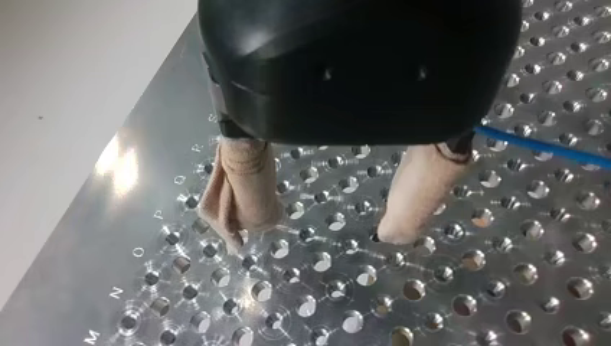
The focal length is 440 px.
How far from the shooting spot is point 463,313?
17.1 centimetres

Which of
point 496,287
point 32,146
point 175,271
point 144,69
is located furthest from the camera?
point 144,69

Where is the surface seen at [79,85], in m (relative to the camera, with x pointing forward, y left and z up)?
(0.264, 0.139, 0.061)

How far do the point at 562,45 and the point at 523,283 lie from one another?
0.441ft

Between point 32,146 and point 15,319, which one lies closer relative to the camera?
point 15,319

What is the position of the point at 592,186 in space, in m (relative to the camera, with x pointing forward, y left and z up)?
(0.190, -0.122, 0.000)

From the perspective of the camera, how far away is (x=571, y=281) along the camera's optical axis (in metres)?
0.17

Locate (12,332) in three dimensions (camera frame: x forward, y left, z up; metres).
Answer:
(0.189, 0.129, -0.063)

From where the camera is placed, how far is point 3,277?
20.5 cm

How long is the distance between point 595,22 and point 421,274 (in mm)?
173

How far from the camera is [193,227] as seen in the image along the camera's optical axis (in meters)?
0.20

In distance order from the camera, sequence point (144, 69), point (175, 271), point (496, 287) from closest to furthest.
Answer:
point (496, 287)
point (175, 271)
point (144, 69)

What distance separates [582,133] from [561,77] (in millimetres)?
35

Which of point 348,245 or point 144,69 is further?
point 144,69

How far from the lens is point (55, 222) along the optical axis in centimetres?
21.6

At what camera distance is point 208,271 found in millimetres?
193

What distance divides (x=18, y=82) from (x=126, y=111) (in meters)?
0.09

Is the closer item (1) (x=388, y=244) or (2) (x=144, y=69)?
(1) (x=388, y=244)

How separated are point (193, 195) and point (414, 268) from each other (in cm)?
10.9

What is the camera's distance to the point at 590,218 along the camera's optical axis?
183 millimetres

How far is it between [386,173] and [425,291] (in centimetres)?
5.8

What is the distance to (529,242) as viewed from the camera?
18.1 centimetres

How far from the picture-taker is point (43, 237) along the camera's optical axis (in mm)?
213
